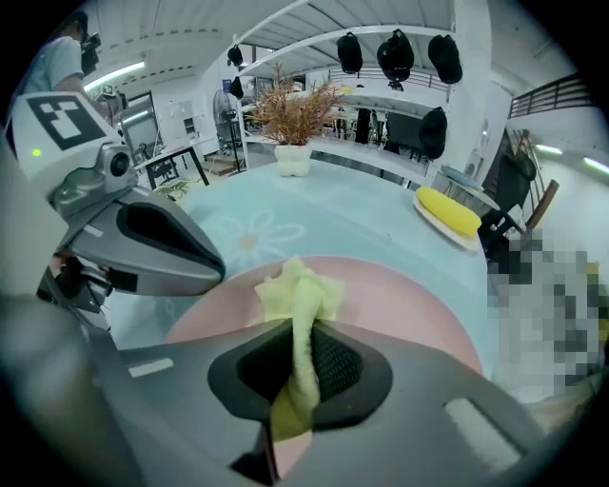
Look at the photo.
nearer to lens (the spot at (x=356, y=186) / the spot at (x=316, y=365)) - the spot at (x=316, y=365)
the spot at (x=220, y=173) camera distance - 224.6 centimetres
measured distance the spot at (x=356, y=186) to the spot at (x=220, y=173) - 280.0 centimetres
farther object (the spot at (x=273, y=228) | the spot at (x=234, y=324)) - the spot at (x=273, y=228)
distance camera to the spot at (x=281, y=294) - 11.8 centimetres
